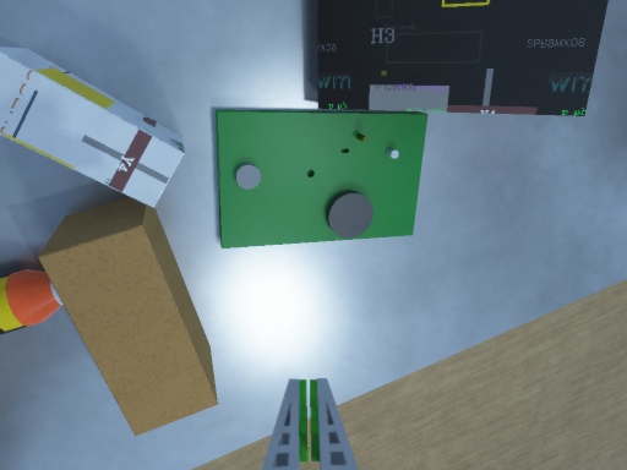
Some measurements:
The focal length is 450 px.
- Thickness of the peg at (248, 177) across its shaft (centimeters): 2.2
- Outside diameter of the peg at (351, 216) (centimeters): 4.6
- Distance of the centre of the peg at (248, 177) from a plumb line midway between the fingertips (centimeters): 2.3
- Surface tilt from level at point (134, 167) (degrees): 0
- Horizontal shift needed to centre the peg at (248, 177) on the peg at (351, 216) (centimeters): 10.7
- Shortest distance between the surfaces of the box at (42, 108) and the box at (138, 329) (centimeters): 1.1
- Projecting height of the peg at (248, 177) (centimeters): 0.7
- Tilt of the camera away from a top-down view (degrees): 27
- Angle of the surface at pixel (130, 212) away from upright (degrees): 0
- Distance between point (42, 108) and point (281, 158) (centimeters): 18.9
